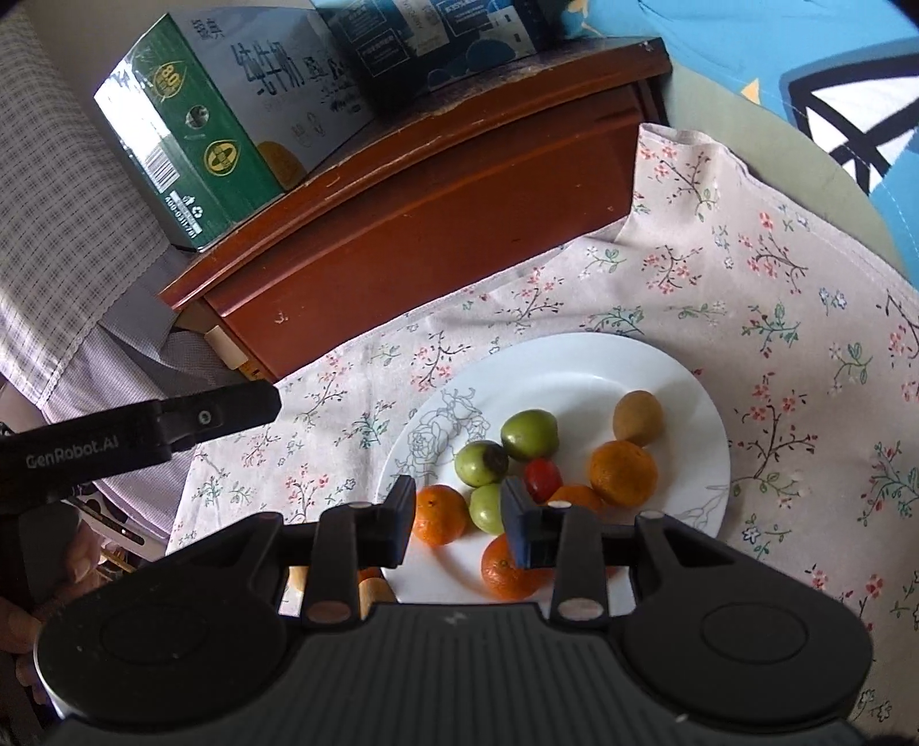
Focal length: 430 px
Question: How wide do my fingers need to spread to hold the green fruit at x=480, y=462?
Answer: 2.9 cm

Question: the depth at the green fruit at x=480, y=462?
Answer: 22.5 cm

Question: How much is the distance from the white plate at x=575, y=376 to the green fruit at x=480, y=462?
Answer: 9.0 cm

